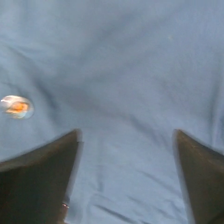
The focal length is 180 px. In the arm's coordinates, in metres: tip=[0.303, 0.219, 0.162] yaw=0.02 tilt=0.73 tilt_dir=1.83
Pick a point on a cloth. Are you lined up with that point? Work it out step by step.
Cloth: at (129, 61)
Where the gripper would land if lowered straight down: (150, 107)
Error right in the image ≈ -0.032 m
Error up in the image ≈ 0.071 m
Image right, in the arm's axes = (cos(yaw), sin(yaw)) = (cos(0.02), sin(0.02)) = (1.000, 0.020)
Image up, in the arm's axes = (-sin(yaw), cos(yaw)) = (-0.020, 1.000)
Move = error right × image right + error up × image up = -0.032 × (1.000, 0.020) + 0.071 × (-0.020, 1.000) = (-0.033, 0.070) m
Target = tip + move = (0.303, 0.219) + (-0.033, 0.070) = (0.270, 0.289) m
Length of the move = √((-0.033)² + 0.070²) = 0.077 m
Lined up (within 0.02 m)? 0.077 ≥ 0.02, so no
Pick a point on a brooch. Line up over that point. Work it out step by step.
Brooch: at (16, 106)
Where the gripper would land if lowered straight down: (150, 107)
Error right in the image ≈ -0.245 m
Error up in the image ≈ -0.005 m
Image right, in the arm's axes = (cos(yaw), sin(yaw)) = (cos(0.02), sin(0.02)) = (1.000, 0.020)
Image up, in the arm's axes = (-sin(yaw), cos(yaw)) = (-0.020, 1.000)
Move = error right × image right + error up × image up = -0.245 × (1.000, 0.020) + (-0.005) × (-0.020, 1.000) = (-0.245, -0.010) m
Target = tip + move = (0.303, 0.219) + (-0.245, -0.010) = (0.058, 0.209) m
Length of the move = √((-0.245)² + (-0.010)²) = 0.245 m
Already lined up (within 0.02 m)? 0.245 ≥ 0.02, so no
